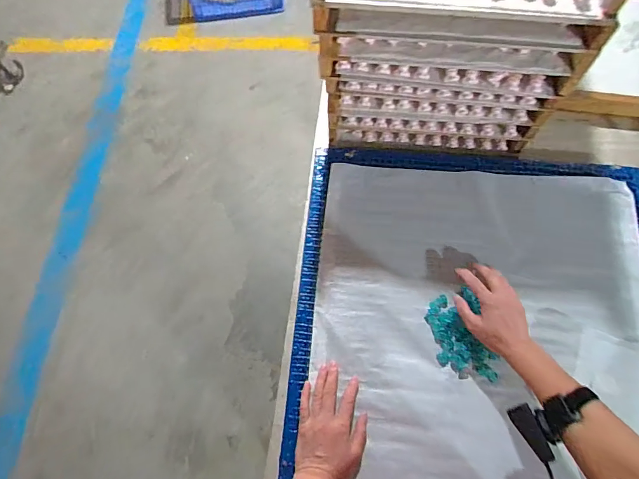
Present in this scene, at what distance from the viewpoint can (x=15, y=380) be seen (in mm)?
1281

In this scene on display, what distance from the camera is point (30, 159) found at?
5.201ft

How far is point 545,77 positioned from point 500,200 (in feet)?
0.67

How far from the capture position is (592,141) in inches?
31.32

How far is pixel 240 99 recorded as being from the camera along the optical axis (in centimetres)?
176.0

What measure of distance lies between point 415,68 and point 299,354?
0.50 metres

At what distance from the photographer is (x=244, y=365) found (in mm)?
1311

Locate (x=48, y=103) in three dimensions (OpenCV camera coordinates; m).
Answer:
(-1.172, -0.585, 1.718)

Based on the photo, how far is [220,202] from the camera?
5.226ft

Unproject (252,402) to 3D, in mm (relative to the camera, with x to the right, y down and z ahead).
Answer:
(-217, 530, 1247)

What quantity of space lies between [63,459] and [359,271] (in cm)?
119.3

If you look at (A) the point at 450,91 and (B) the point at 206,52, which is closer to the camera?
(A) the point at 450,91

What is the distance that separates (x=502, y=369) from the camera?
58.1 cm

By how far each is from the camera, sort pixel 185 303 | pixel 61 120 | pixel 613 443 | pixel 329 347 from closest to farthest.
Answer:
pixel 613 443 < pixel 329 347 < pixel 185 303 < pixel 61 120

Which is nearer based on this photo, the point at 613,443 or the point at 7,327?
the point at 613,443

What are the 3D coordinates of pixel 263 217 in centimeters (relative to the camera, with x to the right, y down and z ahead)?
(-21.8, -8.4, 152.3)

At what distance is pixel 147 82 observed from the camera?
1714 mm

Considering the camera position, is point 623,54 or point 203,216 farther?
point 203,216

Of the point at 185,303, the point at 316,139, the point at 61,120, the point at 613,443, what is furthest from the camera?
the point at 61,120

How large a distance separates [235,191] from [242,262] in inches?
11.87

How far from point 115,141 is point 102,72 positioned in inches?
15.63

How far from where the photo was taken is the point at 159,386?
51.87 inches

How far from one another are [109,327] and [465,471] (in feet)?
4.22
